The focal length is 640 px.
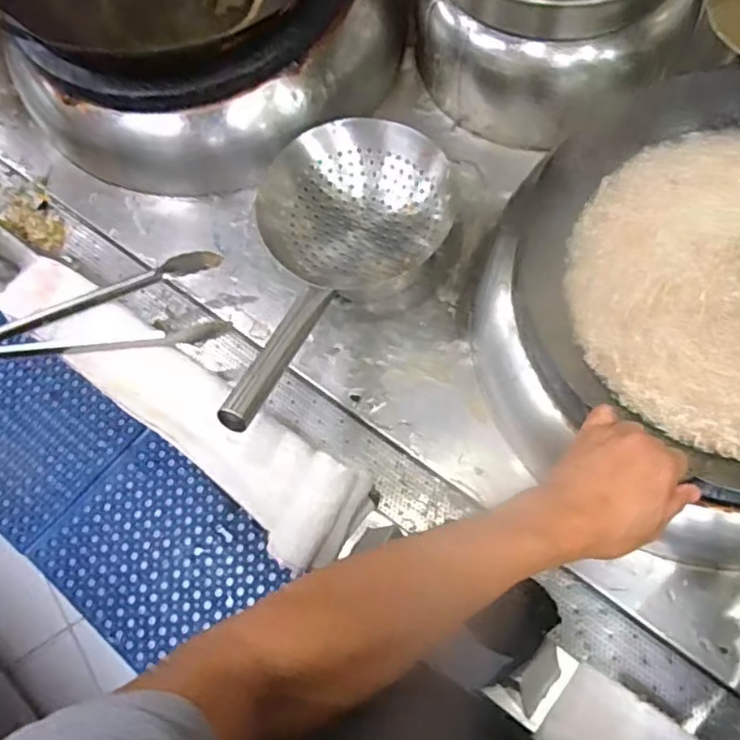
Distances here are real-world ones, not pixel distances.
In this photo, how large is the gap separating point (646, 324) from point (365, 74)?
54.8 cm

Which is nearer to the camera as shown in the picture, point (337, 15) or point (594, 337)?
point (594, 337)

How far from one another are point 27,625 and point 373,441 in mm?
1192

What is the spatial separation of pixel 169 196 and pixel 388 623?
75.9cm

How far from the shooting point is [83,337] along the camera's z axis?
2.770 feet

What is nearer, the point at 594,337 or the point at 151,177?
the point at 594,337

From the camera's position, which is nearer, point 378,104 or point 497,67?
point 497,67

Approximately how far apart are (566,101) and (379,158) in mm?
275

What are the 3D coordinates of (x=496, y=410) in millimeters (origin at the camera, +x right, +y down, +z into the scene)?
(147, 50, 715)

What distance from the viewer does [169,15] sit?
3.127 feet

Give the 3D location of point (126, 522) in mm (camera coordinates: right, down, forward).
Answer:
(-595, 388, 1604)

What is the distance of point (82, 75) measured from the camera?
0.870 metres

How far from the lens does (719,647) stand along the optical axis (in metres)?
0.611

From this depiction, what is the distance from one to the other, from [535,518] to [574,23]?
2.238 ft

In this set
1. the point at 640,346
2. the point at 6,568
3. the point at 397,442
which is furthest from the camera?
the point at 6,568

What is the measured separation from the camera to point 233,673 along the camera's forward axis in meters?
0.325

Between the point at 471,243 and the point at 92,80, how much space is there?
51.6cm

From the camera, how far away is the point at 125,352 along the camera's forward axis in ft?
2.618

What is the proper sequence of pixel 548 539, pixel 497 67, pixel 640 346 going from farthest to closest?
pixel 497 67 → pixel 640 346 → pixel 548 539

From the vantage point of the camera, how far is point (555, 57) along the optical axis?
89.8 cm

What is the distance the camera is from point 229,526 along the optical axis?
1560 millimetres

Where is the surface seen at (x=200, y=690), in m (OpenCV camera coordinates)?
(-0.084, 0.163, 0.315)

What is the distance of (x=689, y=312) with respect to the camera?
63.4 cm
